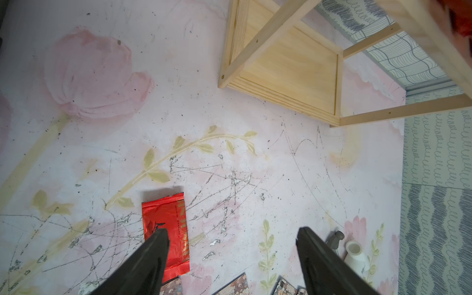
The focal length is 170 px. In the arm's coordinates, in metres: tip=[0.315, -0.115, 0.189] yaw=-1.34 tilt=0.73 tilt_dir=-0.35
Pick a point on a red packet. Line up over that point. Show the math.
Red packet: at (163, 211)
Going straight down, the gripper lands at: (183, 193)
Error right in the image: about -0.026 m
Error up in the image: about -0.020 m
Image right, in the arm's axes = (cos(yaw), sin(yaw)) = (cos(-1.34), sin(-1.34)) = (0.229, -0.973)
Image up, in the arm's axes = (-sin(yaw), cos(yaw)) = (0.973, 0.229)
Move = error right * image right + error up * image up = -0.026 * (0.229, -0.973) + (-0.020) * (0.973, 0.229) = (-0.025, 0.021) m
Target = tip + move = (0.315, -0.115) + (-0.025, 0.021) = (0.290, -0.094) m
Distance to move = sqrt((-0.025)^2 + 0.021^2) = 0.033 m
Lined up before moving (within 0.02 m)? 0.033 >= 0.02, so no
